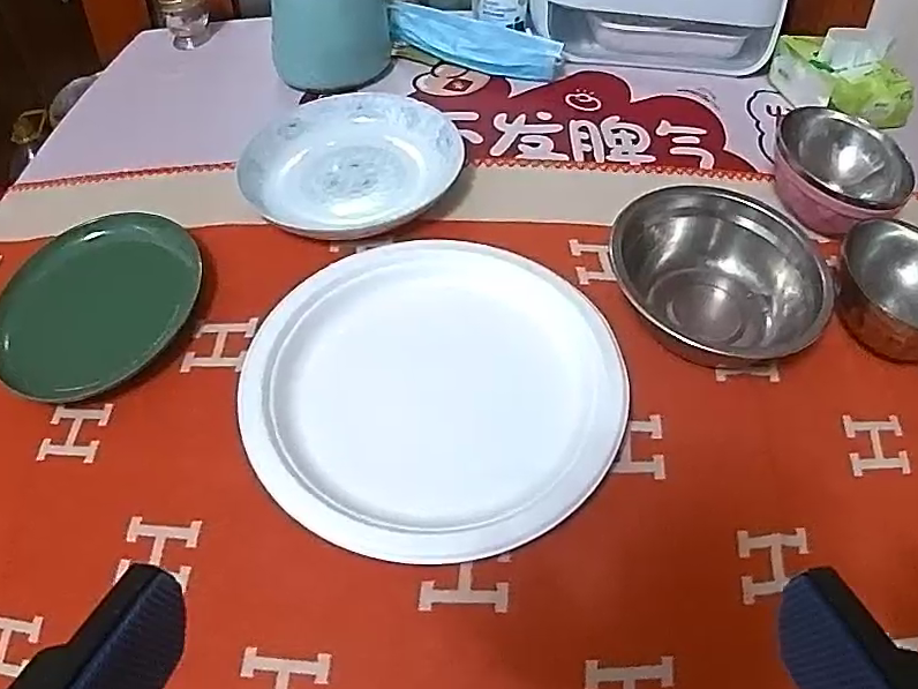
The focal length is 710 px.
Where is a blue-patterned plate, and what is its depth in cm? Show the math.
Location: (350, 164)
Edge pixels: (241, 194), (462, 139)
Span in the image = √((462 - 241)² + (194 - 139)²) = 228 px
Real span ≈ 17.8 cm
Depth = focal length × real span / span in the image = 710 × 17.8 / 228 = 55.4 cm
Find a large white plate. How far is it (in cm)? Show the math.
Location: (430, 398)
Edge pixels: (236, 402), (630, 402)
Span in the image = 630 - 236 = 394 px
Real span ≈ 23.0 cm
Depth = focal length × real span / span in the image = 710 × 23.0 / 394 = 41.4 cm
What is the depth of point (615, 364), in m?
0.421
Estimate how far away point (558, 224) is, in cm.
52.3
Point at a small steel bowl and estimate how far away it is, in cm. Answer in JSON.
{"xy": [907, 289], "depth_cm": 44.5}
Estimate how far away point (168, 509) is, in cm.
38.0
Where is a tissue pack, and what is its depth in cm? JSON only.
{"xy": [843, 75], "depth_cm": 59.5}
